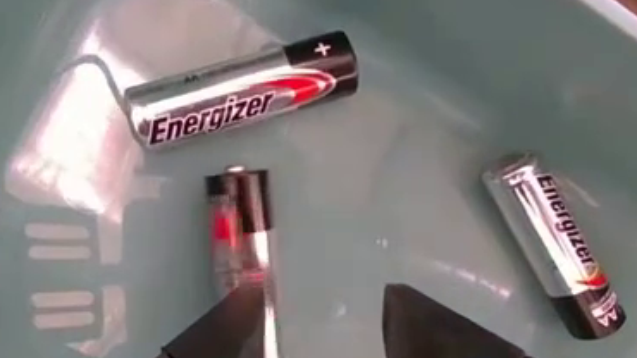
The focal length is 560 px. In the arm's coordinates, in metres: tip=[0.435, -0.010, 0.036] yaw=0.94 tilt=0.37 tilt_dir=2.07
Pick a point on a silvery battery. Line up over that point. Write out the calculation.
Silvery battery: at (241, 229)
Spot straight below the gripper: (296, 295)
Gap right in the picture ≈ -0.014 m
Gap up in the picture ≈ 0.017 m
Picture right, in the arm's axes = (cos(yaw), sin(yaw)) = (cos(0.94), sin(0.94)) = (0.590, 0.808)
Picture up, in the arm's axes = (-sin(yaw), cos(yaw)) = (-0.808, 0.590)
Move = gap right × picture right + gap up × picture up = -0.014 × (0.590, 0.808) + 0.017 × (-0.808, 0.590) = (-0.022, -0.001) m
Goal = tip + move = (0.435, -0.010) + (-0.022, -0.001) = (0.413, -0.011) m
Distance to move = √((-0.022)² + (-0.001)²) = 0.022 m
Already lined up (within 0.02 m)? 0.022 ≥ 0.02, so no
